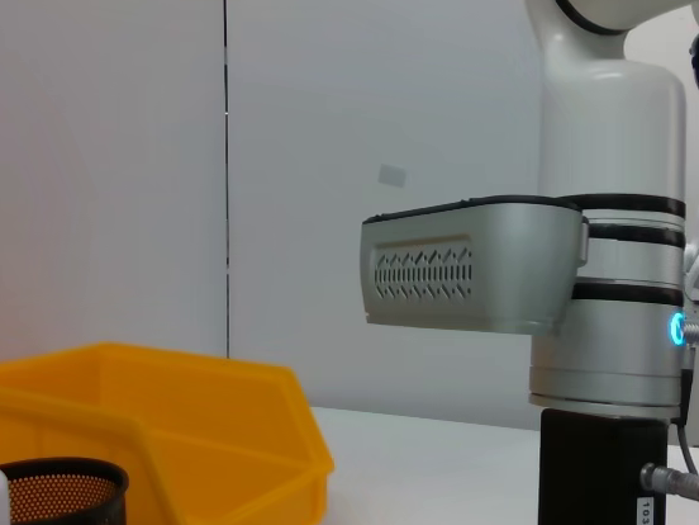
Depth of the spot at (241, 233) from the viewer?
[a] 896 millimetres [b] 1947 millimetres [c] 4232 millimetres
a

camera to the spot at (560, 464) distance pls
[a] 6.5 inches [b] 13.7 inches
b

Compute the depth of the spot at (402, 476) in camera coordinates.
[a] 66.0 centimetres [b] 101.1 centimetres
a

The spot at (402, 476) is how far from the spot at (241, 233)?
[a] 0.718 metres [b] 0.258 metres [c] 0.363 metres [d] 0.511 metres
c

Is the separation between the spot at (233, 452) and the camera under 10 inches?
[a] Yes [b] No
b

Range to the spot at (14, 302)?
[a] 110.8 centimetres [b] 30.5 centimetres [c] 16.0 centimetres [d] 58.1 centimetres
d

